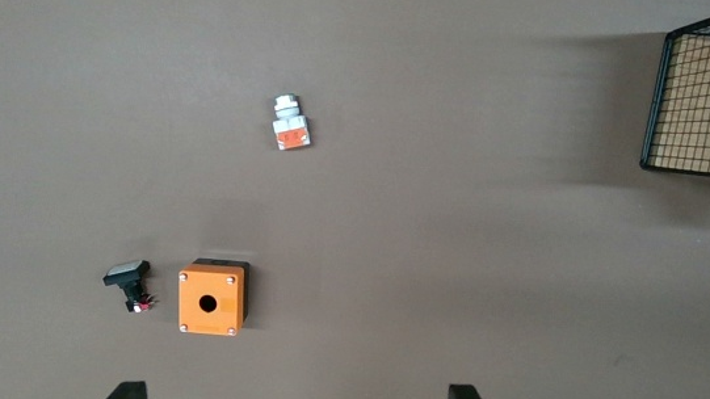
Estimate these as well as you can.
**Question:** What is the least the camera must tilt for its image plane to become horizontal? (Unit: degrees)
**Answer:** 7°

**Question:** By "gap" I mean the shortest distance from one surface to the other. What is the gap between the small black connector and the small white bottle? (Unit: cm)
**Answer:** 23.2 centimetres

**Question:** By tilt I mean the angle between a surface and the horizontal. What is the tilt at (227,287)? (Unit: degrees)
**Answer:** 2°

